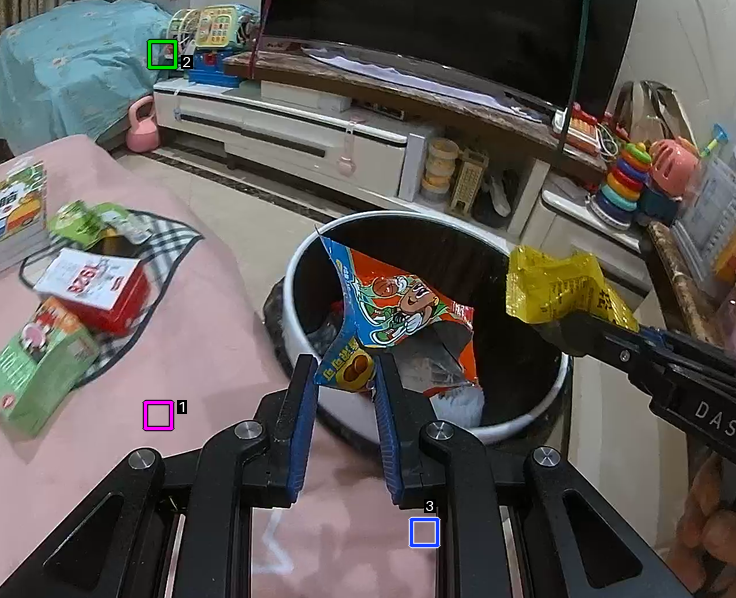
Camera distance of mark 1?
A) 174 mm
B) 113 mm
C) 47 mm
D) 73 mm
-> A
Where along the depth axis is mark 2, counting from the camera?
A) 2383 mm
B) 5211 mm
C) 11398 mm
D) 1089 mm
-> D
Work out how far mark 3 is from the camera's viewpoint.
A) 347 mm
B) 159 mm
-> B
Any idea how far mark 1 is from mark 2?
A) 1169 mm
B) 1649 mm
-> B
